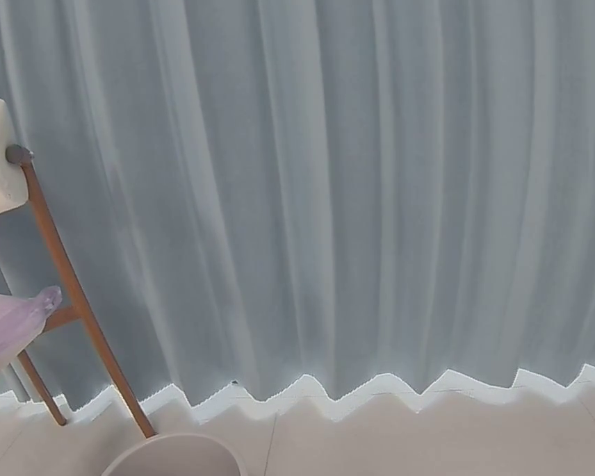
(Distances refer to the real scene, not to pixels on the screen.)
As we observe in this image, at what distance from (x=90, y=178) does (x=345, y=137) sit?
0.521 meters

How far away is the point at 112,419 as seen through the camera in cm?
84.2

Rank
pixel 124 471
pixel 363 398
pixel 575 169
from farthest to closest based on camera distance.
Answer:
pixel 363 398 > pixel 575 169 > pixel 124 471

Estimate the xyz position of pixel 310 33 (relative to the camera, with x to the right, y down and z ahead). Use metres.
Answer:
(0.021, -0.362, 0.628)

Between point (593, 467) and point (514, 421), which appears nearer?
point (593, 467)

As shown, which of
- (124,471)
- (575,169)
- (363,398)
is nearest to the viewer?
(124,471)

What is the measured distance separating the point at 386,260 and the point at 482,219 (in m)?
0.213

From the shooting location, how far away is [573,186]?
0.653 metres

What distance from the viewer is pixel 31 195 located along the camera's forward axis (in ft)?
1.974

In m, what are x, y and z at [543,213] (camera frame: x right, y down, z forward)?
(0.500, -0.077, 0.676)

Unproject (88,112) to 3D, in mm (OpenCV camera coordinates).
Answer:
(-424, -282, 706)

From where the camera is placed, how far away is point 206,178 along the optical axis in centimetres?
70.8

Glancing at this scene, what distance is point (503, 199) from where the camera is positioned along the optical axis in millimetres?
682

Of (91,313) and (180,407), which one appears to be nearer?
(91,313)

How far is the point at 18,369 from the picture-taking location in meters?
0.876

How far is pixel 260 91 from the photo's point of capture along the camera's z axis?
26.69 inches

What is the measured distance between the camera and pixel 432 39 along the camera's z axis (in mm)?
603

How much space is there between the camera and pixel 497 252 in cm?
71.5

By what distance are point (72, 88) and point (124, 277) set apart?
426 millimetres

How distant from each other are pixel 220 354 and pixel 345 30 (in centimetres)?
74.3

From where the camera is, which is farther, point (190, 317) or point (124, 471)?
point (190, 317)

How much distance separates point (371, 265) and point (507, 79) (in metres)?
0.443

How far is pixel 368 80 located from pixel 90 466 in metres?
1.029
